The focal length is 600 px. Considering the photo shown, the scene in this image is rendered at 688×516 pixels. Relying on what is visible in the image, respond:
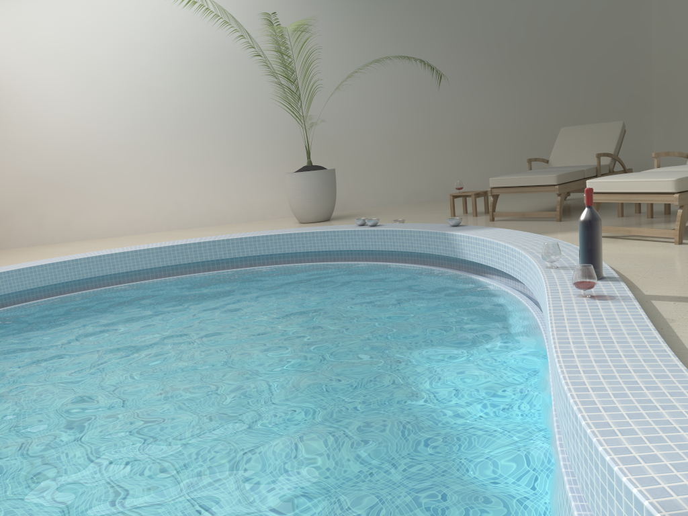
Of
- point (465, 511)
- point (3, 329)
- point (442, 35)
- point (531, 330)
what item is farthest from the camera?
point (442, 35)

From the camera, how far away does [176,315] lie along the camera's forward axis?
4422 mm

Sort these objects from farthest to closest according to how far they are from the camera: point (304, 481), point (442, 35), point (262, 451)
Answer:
point (442, 35) > point (262, 451) > point (304, 481)

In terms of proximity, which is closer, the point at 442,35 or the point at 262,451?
the point at 262,451

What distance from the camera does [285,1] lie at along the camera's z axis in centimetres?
807

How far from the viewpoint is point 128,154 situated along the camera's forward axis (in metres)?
8.08

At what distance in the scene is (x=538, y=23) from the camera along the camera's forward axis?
28.2 ft

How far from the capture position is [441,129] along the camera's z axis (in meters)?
8.63

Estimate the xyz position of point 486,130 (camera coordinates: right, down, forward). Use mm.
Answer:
(2093, -1866, 8733)

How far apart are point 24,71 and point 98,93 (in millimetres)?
937

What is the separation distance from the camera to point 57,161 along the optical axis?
7971 mm

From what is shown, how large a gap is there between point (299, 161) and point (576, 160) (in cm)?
371

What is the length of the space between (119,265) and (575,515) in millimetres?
5132

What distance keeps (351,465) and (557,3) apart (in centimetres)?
847

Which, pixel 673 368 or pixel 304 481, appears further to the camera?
pixel 304 481

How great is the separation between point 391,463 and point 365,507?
26 centimetres

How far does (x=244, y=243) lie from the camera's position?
20.0 feet

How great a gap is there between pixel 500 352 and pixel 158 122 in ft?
21.3

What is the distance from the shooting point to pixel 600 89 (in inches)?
350

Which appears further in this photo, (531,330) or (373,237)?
(373,237)

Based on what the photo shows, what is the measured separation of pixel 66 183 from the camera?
803 cm

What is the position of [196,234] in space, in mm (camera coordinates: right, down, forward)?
(-1848, -291, 7468)

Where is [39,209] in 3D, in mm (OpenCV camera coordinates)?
(-4097, -656, 8030)
